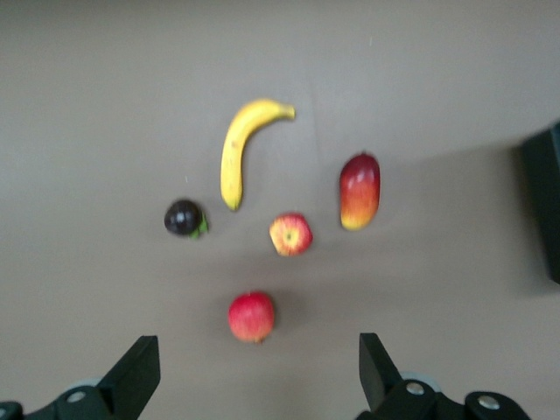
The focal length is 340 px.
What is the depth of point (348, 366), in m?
0.60
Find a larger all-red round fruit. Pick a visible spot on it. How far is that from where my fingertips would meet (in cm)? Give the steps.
Where the fingertips would meet: pixel (261, 342), depth ≈ 16.4 cm
Larger all-red round fruit: pixel (251, 317), depth ≈ 53.7 cm
Ahead = object depth - fingertip depth = 53.7 - 16.4 = 37.3 cm
Right of the fingertips ≈ -3.9 cm
Down from the fingertips ≈ 10.2 cm
Distance = sqrt(ahead^2 + right^2 + down^2) = sqrt(37.3^2 + (-3.9)^2 + 10.2^2) = 38.9 cm
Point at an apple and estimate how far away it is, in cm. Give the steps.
Position in the image: (290, 234)
Edges: (281, 214), (300, 253)
Size in pixels = sqrt((300 - 281)^2 + (253 - 214)^2) = 43 px
Physical size ≈ 6.6 cm
Distance = focal length * physical size / size in pixels = 340 * 6.6 / 43 = 52.2 cm
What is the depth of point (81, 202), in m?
0.59
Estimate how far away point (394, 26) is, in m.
0.53
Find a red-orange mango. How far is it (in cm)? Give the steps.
Position in the image: (360, 191)
Edges: (359, 154), (359, 229)
Size in pixels = 229 - 154 = 75 px
Physical size ≈ 11.7 cm
Distance = focal length * physical size / size in pixels = 340 * 11.7 / 75 = 53.0 cm
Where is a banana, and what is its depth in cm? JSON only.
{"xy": [236, 149], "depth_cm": 53.0}
